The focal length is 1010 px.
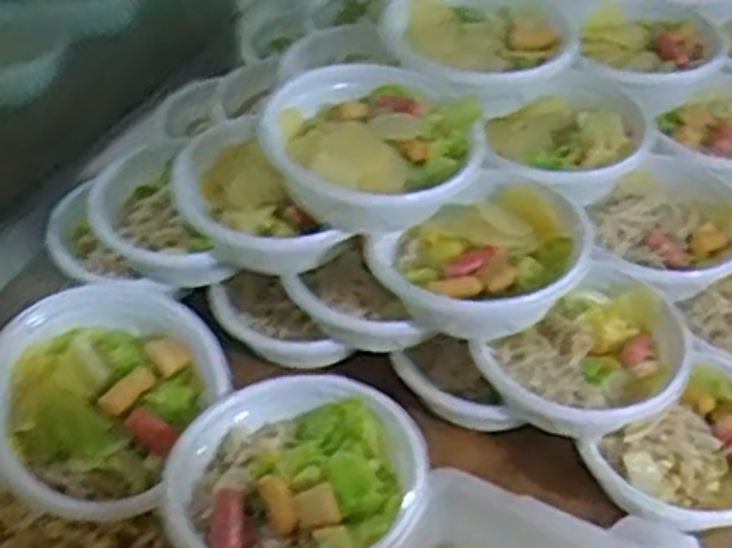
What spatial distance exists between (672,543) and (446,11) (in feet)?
1.627

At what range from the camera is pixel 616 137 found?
877 mm

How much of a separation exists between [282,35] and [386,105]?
15.80 inches

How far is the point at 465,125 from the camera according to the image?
2.631 feet

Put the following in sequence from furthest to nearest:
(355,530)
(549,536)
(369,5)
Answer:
1. (369,5)
2. (549,536)
3. (355,530)

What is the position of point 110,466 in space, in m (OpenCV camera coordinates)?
(-0.180, 0.136, 0.710)

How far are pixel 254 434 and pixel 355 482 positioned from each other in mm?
91

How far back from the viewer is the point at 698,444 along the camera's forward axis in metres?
0.826

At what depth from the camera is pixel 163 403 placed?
72.5 centimetres

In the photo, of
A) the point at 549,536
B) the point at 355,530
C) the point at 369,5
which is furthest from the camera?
the point at 369,5

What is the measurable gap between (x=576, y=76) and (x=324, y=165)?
0.289 metres

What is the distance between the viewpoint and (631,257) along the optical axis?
90.1 cm

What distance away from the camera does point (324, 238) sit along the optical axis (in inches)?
31.49

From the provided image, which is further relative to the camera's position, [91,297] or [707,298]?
[707,298]

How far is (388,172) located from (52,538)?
0.360 meters

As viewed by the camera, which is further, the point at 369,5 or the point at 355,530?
the point at 369,5

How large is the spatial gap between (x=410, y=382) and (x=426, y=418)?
0.052m

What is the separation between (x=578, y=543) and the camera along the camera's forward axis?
719 millimetres

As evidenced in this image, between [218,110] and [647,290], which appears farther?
[218,110]

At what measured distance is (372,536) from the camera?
64.2 centimetres

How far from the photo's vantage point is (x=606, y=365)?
2.649ft

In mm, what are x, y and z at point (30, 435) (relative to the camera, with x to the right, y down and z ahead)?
(-236, 114, 711)

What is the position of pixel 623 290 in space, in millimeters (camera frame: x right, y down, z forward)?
(217, 14, 857)
